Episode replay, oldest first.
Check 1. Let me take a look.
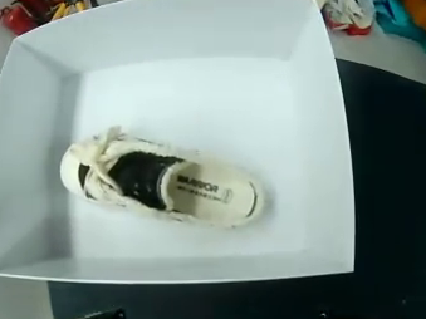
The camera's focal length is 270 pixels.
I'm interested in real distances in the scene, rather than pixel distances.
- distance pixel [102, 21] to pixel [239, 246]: 34.2 cm
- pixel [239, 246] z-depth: 32.6 cm
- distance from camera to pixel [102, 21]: 28.4 cm
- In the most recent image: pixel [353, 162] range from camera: 35.2 cm
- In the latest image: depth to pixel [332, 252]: 23.0 cm
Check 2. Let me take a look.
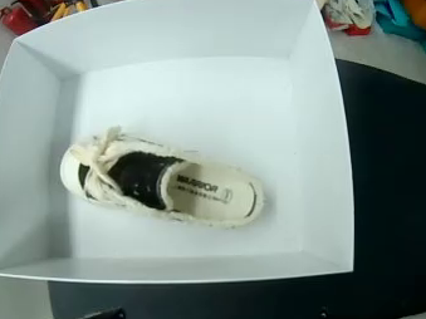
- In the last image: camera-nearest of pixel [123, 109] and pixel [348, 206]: Pixel [348, 206]
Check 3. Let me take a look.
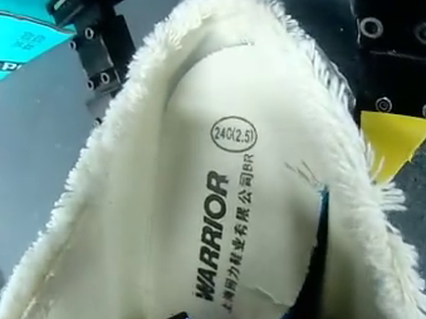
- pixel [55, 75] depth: 19.9 cm
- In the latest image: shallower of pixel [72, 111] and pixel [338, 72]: Pixel [338, 72]
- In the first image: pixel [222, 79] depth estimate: 37.9 cm
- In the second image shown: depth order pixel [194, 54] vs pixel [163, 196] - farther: Pixel [194, 54]
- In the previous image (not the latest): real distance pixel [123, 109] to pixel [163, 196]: 17.8 cm
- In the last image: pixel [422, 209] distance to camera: 7.4 cm
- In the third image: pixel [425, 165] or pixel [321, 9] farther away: Pixel [321, 9]
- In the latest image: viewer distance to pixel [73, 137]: 17.6 cm
